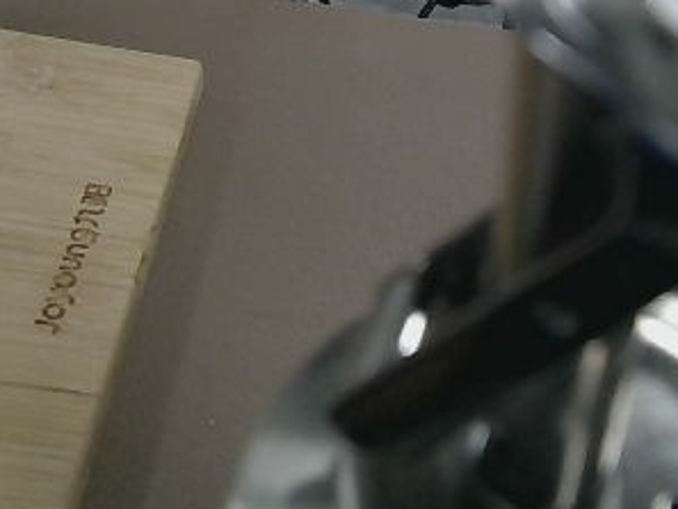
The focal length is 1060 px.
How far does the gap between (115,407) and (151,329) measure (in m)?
0.033

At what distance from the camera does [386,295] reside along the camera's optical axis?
0.682ft

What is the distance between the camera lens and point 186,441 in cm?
35.4

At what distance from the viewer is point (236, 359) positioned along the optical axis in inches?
14.86

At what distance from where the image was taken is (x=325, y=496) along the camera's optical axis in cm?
20.8

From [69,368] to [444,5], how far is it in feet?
1.247

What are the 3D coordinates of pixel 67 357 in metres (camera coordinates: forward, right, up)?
(0.350, -0.087, -0.033)

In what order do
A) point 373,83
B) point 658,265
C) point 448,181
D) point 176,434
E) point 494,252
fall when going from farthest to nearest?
point 373,83, point 448,181, point 176,434, point 494,252, point 658,265

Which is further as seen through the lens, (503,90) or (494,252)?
(503,90)

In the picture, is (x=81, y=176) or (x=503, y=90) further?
(x=503, y=90)

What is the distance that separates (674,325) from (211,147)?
0.266 meters

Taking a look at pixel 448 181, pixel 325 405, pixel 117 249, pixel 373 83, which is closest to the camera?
pixel 325 405

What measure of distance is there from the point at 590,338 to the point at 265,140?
30.3cm

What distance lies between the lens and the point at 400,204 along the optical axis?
0.437m

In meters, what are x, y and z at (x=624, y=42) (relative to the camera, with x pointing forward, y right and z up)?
(0.150, 0.042, 0.031)

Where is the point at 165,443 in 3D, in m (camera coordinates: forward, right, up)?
(0.353, -0.056, -0.061)

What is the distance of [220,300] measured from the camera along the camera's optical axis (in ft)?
1.292

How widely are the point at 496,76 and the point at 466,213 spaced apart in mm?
95

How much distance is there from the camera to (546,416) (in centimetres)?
18.2

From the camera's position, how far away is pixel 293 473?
0.707ft

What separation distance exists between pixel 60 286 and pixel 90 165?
0.194 feet

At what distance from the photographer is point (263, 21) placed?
1.650ft

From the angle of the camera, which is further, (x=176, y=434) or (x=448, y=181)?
(x=448, y=181)
